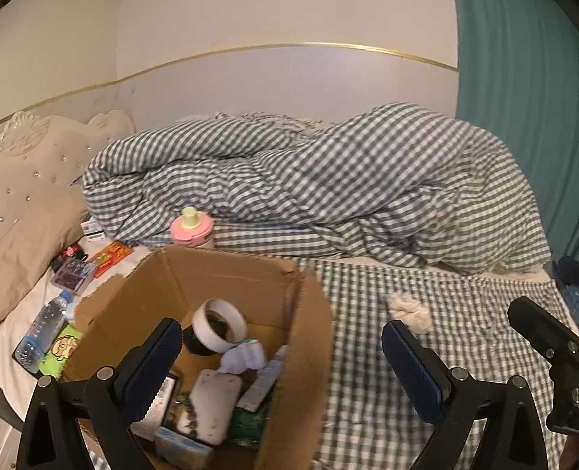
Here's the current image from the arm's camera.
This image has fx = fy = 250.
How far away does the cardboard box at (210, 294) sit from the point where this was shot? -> Roughly 37.7 cm from the viewpoint.
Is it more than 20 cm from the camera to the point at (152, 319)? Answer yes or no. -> yes
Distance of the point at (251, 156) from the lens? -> Depth: 61.4 cm.
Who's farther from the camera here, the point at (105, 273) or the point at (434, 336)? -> The point at (105, 273) is more distant.
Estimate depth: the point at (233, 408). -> I'd estimate 25.5 cm.
